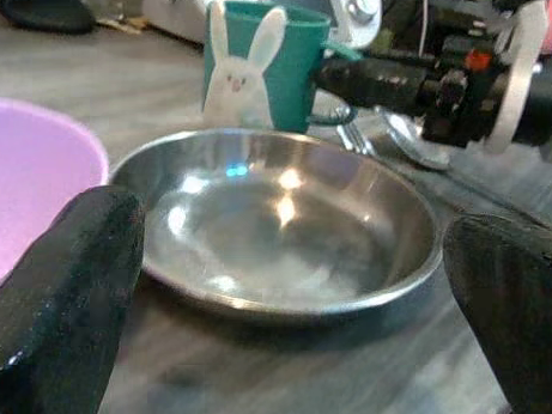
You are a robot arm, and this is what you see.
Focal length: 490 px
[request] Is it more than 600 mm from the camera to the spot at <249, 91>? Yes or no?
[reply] no
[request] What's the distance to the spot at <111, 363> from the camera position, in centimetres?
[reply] Its depth is about 8.5 cm.
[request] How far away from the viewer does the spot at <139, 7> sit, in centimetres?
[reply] Around 63.3 cm.
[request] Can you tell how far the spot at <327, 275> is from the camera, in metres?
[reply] Maybe 0.221 m.
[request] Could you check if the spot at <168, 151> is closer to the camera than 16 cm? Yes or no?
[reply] no
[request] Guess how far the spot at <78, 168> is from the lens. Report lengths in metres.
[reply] I'd estimate 0.174 m.
